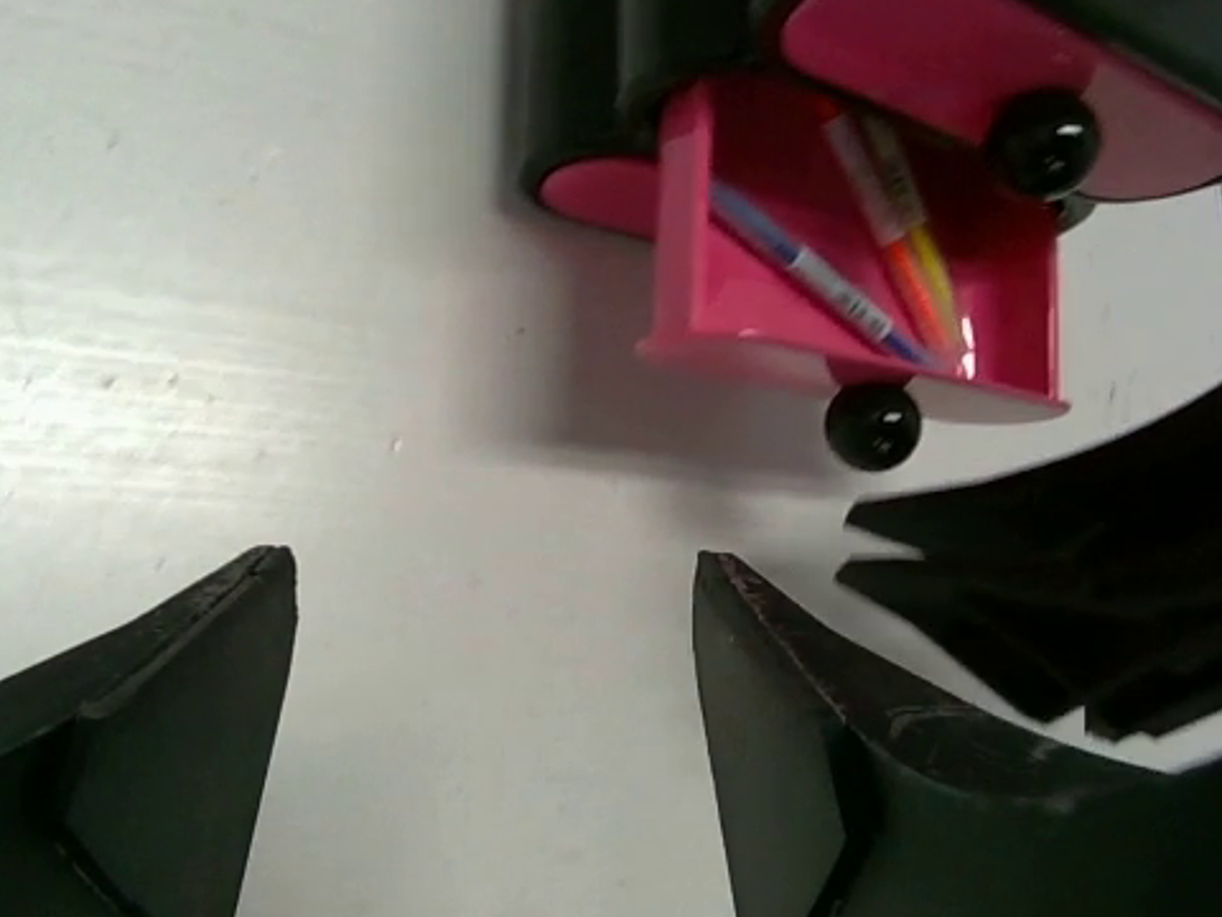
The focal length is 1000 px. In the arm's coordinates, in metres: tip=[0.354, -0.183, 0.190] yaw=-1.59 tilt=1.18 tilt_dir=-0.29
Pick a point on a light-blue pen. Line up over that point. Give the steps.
Light-blue pen: at (744, 220)
Going straight down, the gripper lands at: (189, 621)
Error right in the image ≈ 0.142 m
Error up in the image ≈ 0.127 m
Image right, in the arm's axes = (cos(yaw), sin(yaw)) = (cos(-1.59), sin(-1.59)) = (-0.019, -1.000)
Image up, in the arm's axes = (-sin(yaw), cos(yaw)) = (1.000, -0.019)
Move = error right · image right + error up · image up = 0.142 · (-0.019, -1.000) + 0.127 · (1.000, -0.019) = (0.124, -0.144) m
Goal = tip + move = (0.354, -0.183) + (0.124, -0.144) = (0.478, -0.327) m
Distance to move = √(0.124² + (-0.144)²) = 0.190 m
Already lined up (within 0.02 m)? 0.190 ≥ 0.02, so no
